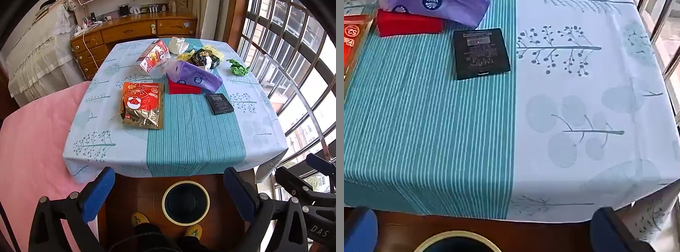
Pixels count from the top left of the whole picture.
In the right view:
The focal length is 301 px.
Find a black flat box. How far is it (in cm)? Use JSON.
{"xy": [482, 53], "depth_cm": 30.1}
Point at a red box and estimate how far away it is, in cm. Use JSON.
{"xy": [410, 21], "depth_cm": 31.8}
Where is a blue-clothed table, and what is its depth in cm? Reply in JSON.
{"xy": [581, 133], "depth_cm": 26.1}
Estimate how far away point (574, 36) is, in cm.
31.7
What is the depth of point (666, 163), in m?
0.24
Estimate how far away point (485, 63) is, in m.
0.29
